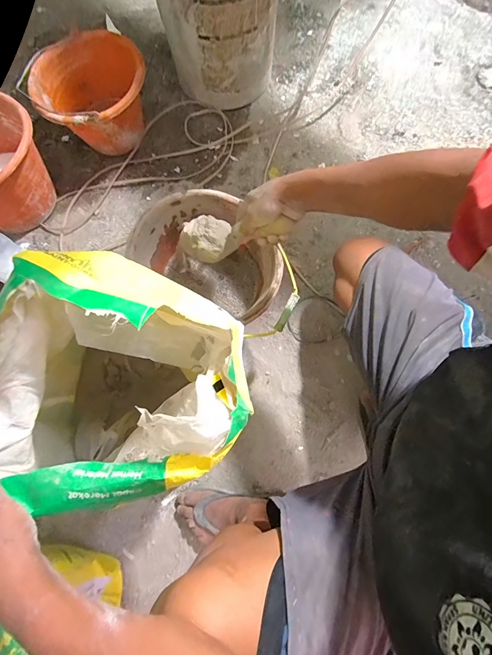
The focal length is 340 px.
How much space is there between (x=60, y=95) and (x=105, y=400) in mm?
755

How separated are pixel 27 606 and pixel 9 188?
74.6cm

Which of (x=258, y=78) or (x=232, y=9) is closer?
(x=232, y=9)

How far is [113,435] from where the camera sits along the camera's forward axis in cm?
51.3

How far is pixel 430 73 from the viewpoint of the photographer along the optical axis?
96.0cm

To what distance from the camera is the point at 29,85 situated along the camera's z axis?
751mm

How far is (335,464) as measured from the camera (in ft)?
2.442

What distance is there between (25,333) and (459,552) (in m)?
0.391

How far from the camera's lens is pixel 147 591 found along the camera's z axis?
688mm

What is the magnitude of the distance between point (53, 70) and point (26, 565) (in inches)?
38.32

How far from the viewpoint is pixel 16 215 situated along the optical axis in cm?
77.7

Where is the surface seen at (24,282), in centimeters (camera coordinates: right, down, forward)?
(-20.5, -4.2, 31.5)

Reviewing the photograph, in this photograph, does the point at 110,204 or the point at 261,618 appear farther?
the point at 110,204

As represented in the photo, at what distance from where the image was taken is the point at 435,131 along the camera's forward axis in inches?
36.13

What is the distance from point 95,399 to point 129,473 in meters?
0.346

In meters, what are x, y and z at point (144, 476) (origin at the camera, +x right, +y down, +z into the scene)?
(-0.100, 0.147, 0.335)

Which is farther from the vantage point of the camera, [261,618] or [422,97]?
[422,97]

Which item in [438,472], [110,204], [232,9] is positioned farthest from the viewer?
[110,204]

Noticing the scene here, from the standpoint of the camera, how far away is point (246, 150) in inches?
36.02

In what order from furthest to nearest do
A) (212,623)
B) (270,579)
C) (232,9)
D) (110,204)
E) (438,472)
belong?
1. (110,204)
2. (232,9)
3. (270,579)
4. (212,623)
5. (438,472)

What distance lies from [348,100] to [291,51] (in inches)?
8.87

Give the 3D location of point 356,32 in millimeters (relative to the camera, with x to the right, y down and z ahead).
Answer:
(323, -864, 993)

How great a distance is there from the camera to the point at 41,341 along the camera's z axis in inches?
13.91
